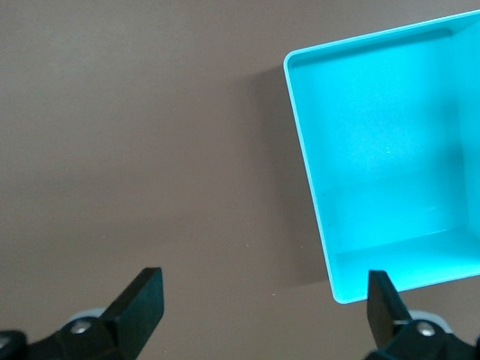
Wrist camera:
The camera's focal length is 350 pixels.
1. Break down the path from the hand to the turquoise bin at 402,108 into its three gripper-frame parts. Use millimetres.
To land the fingertips on the turquoise bin at 402,108, translate the gripper 169 mm right, 80 mm up and 333 mm forward.
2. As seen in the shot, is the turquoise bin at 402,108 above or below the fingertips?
In the shot, the turquoise bin at 402,108 is above the fingertips.
